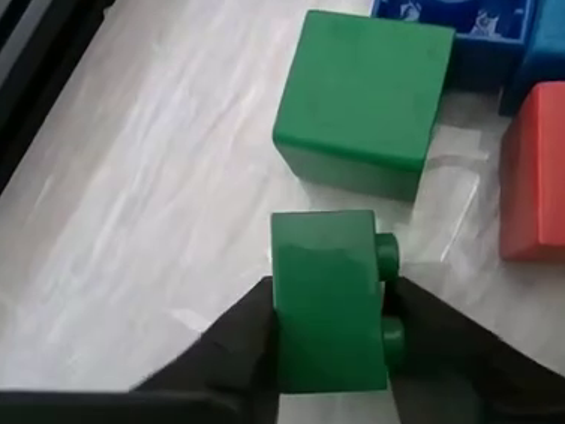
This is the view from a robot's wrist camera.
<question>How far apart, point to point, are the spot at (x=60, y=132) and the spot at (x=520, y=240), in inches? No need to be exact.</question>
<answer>Approximately 5 inches.</answer>
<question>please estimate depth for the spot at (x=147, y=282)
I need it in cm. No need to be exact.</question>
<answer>The spot at (x=147, y=282) sits about 13 centimeters away.</answer>
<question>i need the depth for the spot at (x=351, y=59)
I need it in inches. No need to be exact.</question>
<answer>Close to 4 inches.</answer>
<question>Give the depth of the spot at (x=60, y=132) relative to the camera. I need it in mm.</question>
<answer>It's about 147 millimeters away.</answer>
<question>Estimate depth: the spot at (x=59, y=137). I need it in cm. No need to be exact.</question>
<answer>It's 15 centimeters away.</answer>
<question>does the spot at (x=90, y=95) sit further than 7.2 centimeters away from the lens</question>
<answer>Yes</answer>
